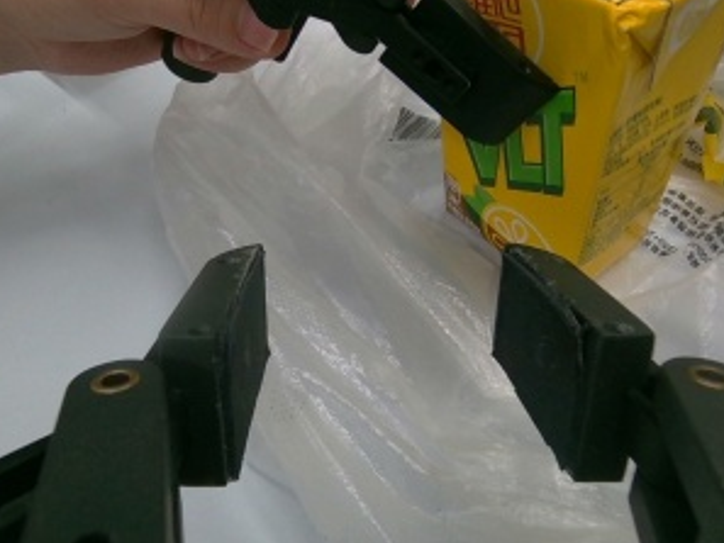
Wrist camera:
1. distance camera the bag located at (347,344)
Give it in millimeters. No need to be exact. Answer in JSON.
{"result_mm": 192}
2. Which one's further back, the spot at (388,74) or the spot at (683,25)? Answer in JSON.
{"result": "spot at (388,74)"}
3. Camera-to-spot at (396,293) range (millimeters)? No need to be exact. Answer in JSON.
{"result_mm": 201}
4. Distance of the spot at (393,96) from the lens (millimeters)? No need to be exact. Answer in JSON.
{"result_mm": 220}
5. The spot at (67,278) is less than 400mm from camera, true? Answer in JSON.
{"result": true}
6. How far from the bag located at (347,344) is the spot at (388,74) (millimeters)? No need to be exact. Answer in JSON.
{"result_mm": 115}
